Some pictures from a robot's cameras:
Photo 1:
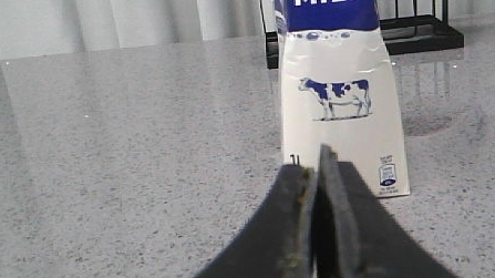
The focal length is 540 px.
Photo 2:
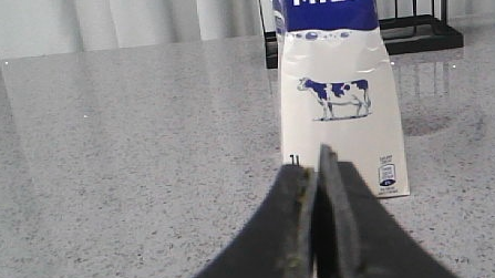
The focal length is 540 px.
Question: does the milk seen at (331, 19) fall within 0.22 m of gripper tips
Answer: Yep

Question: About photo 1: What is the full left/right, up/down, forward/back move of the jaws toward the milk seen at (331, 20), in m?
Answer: Right by 0.011 m, up by 0.001 m, forward by 0.173 m

